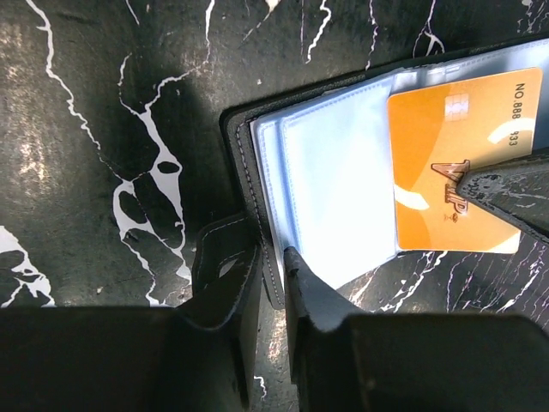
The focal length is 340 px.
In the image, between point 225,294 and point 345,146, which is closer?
point 225,294

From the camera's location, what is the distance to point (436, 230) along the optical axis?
0.16 meters

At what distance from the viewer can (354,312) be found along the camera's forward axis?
0.255 feet

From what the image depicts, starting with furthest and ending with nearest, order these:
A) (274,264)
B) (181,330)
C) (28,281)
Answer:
(274,264) → (28,281) → (181,330)

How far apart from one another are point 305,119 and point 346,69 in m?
0.03

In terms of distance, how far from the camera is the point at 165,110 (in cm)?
10.9

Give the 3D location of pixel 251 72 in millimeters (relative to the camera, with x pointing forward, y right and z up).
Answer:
(114, -8, 47)

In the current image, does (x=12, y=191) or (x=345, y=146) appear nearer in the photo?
(x=12, y=191)

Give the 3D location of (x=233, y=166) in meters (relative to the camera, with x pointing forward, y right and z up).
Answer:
(0.127, -0.016, 0.016)

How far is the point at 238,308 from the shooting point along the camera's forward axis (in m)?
0.08

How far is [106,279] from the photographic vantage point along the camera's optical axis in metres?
0.13

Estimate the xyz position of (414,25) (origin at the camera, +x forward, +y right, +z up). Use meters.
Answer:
(0.129, 0.054, 0.071)

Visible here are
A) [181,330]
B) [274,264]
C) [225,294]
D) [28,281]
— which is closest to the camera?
[181,330]

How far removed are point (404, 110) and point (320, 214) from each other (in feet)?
0.18

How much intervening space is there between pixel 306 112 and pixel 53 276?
0.11 meters

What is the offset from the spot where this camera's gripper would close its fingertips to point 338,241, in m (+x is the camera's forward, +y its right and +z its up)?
(0.004, 0.031, 0.004)

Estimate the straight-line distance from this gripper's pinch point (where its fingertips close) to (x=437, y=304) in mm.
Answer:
156

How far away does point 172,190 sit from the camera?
123 millimetres

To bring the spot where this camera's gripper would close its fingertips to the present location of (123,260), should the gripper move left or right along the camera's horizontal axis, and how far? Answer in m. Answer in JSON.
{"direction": "left", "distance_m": 0.057}

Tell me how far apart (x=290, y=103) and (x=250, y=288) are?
2.69 inches

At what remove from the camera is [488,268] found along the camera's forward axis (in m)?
0.24

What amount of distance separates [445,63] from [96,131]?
0.13 m

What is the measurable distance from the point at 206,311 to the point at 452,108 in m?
0.12

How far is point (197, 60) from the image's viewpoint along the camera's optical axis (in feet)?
0.35

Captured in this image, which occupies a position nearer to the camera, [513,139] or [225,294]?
[225,294]

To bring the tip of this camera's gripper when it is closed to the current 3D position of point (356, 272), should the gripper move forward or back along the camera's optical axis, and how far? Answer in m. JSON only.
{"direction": "forward", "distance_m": 0.019}

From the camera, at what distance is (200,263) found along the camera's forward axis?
5.35 inches
